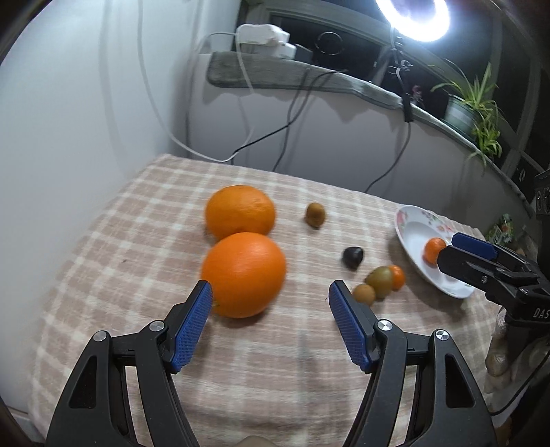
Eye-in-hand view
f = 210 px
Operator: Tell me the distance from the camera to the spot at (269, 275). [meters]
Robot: The depth is 0.150 meters.
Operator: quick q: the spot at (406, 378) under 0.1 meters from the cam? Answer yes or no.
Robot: no
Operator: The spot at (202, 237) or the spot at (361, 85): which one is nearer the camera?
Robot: The spot at (202, 237).
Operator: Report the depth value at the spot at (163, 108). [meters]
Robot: 0.311 meters or so.
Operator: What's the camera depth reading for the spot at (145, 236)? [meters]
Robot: Close to 0.207 meters.
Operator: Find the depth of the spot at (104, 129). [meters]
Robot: 0.184 meters, roughly.
